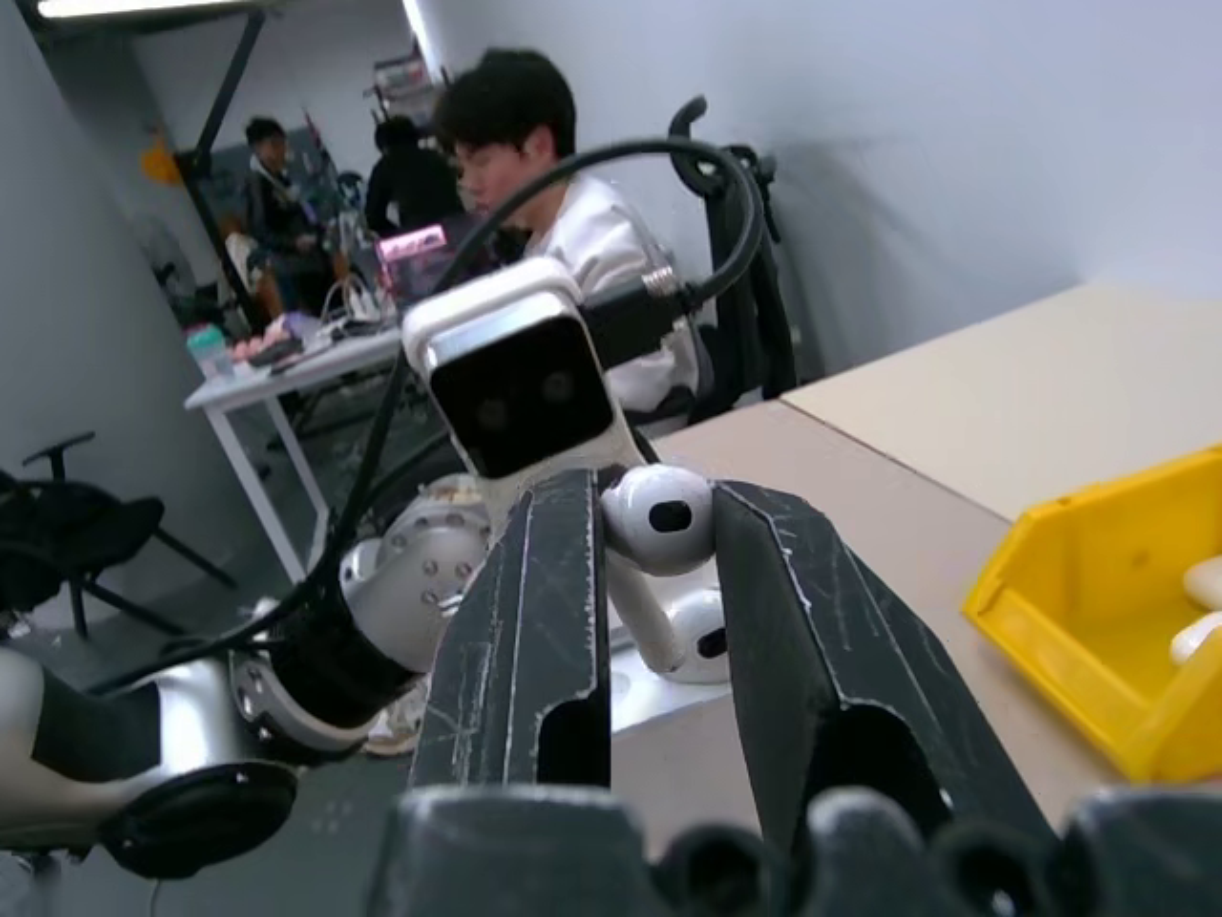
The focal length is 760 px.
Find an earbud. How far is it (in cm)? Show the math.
Pixel: (659, 507)
Edge pixels: (657, 465), (657, 575)
Apparent size = 575 - 465 = 110 px
Real size: about 1.5 cm
Depth = focal length * real size / apparent size = 760 * 1.5 / 110 = 10.4 cm
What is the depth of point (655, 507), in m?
0.099
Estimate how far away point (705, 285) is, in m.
0.205
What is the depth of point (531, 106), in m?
1.077
